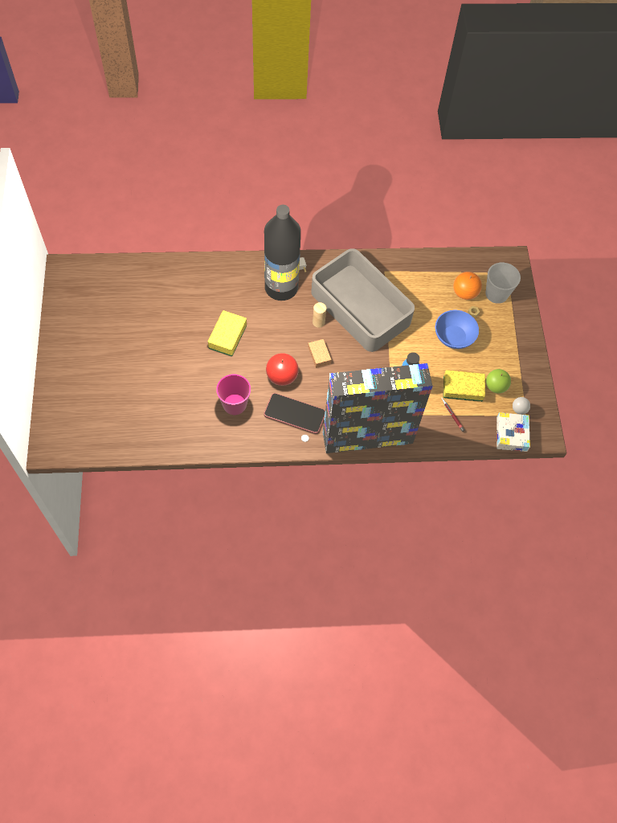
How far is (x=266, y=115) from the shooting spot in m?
3.468

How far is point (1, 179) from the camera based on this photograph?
6.573ft

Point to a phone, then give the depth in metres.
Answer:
(295, 413), 2.193 metres

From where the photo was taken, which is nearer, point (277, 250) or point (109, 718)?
point (277, 250)

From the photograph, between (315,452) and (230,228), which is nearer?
(315,452)

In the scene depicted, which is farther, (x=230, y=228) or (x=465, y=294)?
(x=230, y=228)

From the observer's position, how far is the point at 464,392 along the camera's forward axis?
220.9 centimetres

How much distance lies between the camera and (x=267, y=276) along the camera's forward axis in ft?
7.476

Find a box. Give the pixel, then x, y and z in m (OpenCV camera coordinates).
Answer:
(319, 353), at (0.027, -0.145, 2.253)

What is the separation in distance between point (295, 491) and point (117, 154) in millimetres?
1481

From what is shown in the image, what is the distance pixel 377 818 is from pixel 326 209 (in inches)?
79.27

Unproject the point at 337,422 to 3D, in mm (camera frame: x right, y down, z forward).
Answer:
(63, 24, 2010)

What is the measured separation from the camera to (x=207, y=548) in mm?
2695

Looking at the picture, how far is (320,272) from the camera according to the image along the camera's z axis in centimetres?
231.0

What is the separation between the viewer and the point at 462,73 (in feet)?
10.354

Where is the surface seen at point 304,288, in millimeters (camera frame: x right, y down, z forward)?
(-9, -320, 2365)

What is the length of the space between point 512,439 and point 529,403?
0.354ft

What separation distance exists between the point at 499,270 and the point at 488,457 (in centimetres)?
50.5

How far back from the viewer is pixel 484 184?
3357 mm
